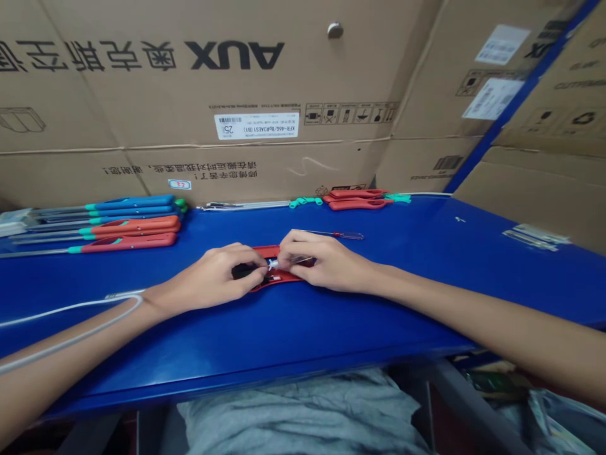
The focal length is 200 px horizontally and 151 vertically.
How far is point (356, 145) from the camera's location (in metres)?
0.427

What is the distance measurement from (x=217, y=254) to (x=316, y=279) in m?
0.115

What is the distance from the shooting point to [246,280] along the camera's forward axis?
217 mm

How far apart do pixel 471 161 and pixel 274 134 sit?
18.58 inches

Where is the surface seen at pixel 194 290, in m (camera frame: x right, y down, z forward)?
(-0.108, 0.083, 0.186)

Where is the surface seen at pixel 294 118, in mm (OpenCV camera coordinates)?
(-16, -249, 352)

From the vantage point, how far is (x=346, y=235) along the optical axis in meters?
0.371

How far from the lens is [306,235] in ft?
0.814

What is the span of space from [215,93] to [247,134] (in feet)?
0.276

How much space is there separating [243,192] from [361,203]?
26.8 centimetres

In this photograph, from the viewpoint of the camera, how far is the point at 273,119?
344 mm

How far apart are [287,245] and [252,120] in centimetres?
29.5

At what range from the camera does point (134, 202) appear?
320 mm

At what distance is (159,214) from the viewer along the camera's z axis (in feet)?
1.122

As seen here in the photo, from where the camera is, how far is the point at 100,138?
0.287 metres

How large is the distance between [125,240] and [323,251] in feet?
1.062

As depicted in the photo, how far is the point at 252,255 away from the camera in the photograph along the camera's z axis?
237mm

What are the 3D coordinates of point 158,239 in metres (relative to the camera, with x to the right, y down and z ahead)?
(-0.238, 0.027, 0.299)
